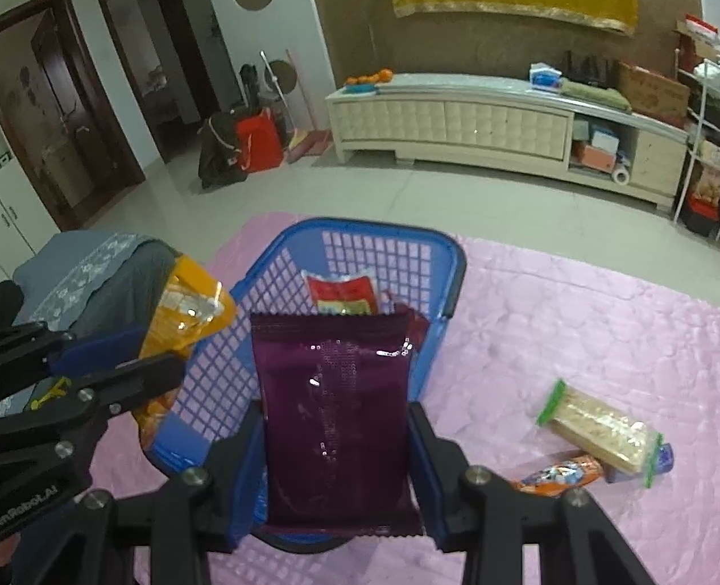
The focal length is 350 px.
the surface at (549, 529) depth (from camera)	2.4in
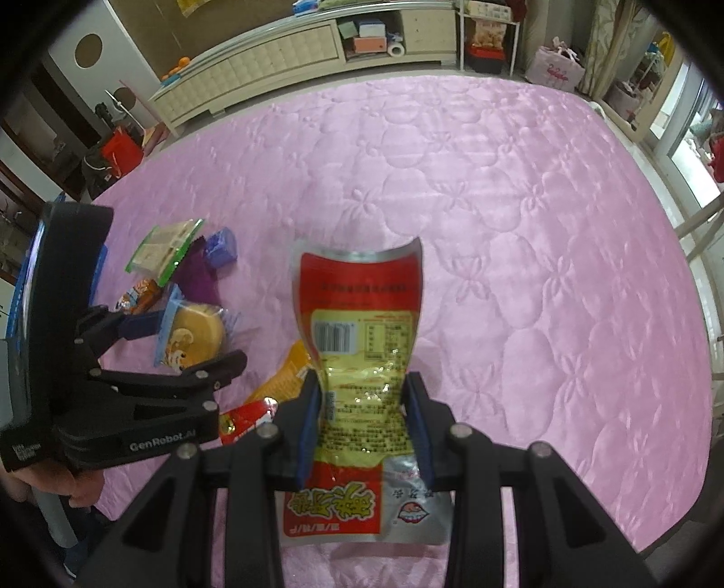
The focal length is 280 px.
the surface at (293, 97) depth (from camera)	10.9in
